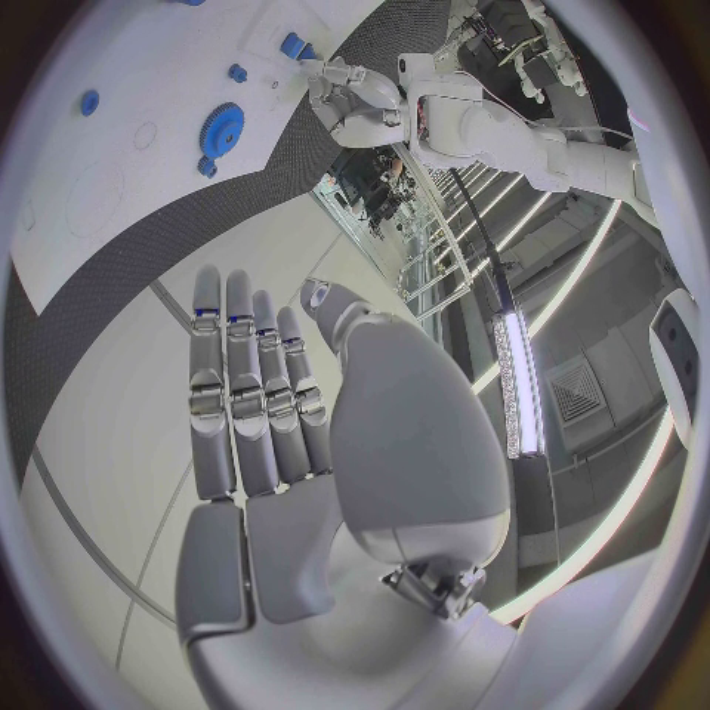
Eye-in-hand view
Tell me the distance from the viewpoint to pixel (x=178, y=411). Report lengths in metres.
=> 0.810 m
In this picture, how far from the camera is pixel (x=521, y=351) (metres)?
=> 0.484 m
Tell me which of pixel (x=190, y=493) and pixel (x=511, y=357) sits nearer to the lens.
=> Pixel (x=511, y=357)
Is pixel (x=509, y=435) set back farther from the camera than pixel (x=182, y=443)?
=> No
